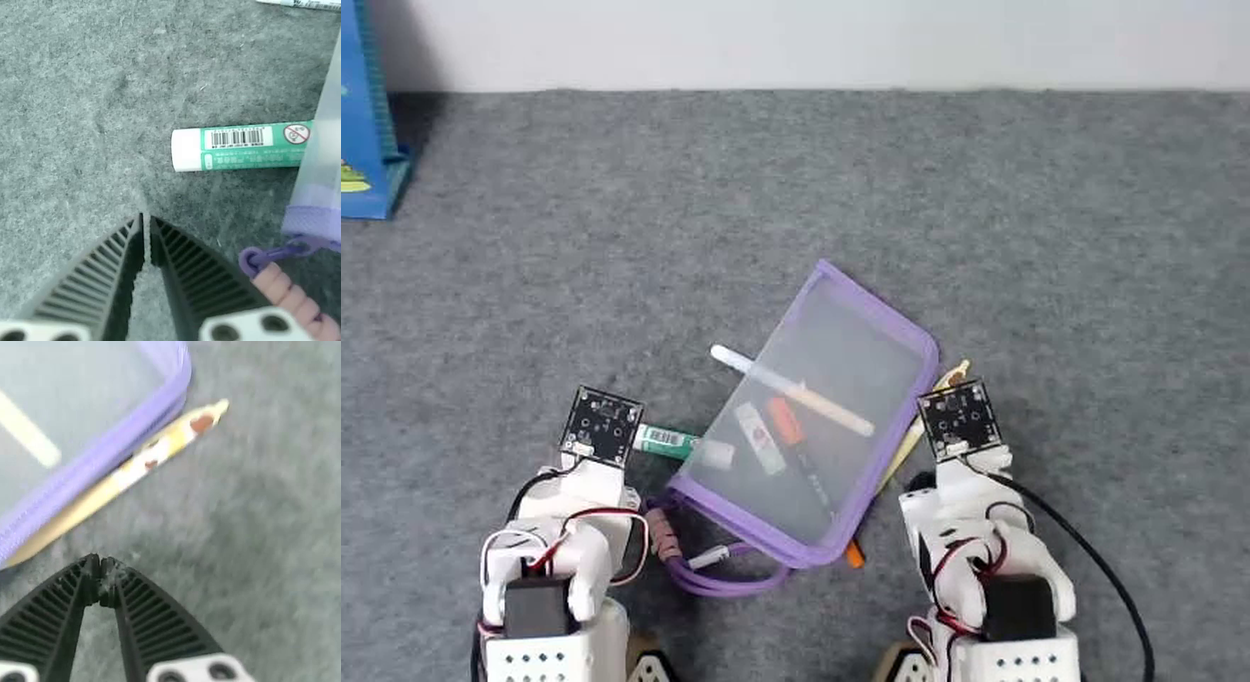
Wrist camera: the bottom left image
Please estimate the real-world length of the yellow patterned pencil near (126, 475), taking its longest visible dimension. ~14.9 cm
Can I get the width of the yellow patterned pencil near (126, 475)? ~1.1 cm
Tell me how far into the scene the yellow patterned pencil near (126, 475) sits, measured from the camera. ~16.1 cm
